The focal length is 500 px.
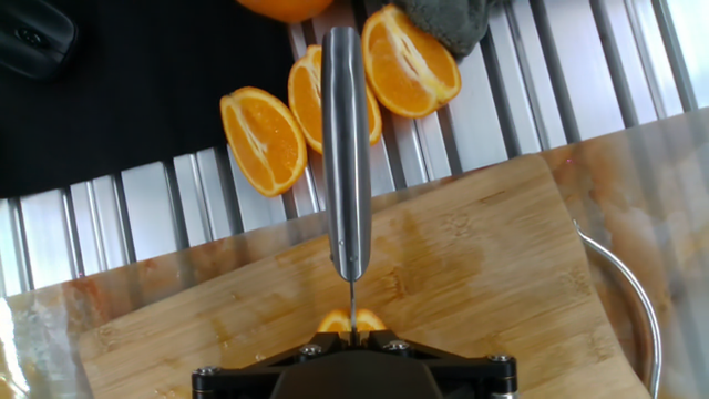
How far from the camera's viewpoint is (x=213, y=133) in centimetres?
36.3

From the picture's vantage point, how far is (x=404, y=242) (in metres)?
0.330

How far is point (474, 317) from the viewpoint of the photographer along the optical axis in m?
0.322

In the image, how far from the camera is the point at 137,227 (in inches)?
14.31

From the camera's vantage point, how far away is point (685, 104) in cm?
33.8

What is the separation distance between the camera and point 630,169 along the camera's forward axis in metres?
0.338

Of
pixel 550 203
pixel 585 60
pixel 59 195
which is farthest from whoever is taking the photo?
pixel 59 195

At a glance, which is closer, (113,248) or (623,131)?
(623,131)

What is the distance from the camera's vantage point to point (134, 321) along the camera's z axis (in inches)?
13.39

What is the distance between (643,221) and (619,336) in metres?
0.078

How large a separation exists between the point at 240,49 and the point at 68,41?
4.87 inches

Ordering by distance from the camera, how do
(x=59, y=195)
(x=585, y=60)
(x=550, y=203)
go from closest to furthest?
(x=550, y=203), (x=585, y=60), (x=59, y=195)

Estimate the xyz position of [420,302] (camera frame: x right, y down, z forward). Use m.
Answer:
(0.040, 0.062, 0.326)

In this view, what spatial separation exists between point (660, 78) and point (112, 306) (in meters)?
0.413

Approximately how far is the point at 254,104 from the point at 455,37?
14.1 centimetres

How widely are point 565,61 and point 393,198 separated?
152 millimetres

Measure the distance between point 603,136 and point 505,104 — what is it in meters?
0.068

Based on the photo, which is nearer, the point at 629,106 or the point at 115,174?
the point at 629,106

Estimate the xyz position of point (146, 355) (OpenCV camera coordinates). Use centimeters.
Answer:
(-14.2, 10.0, 33.7)

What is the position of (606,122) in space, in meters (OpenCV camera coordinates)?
(0.168, -0.057, 0.342)

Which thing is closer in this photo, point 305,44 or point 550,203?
point 550,203

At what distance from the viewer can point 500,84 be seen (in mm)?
351

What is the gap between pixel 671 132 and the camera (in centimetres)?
33.8
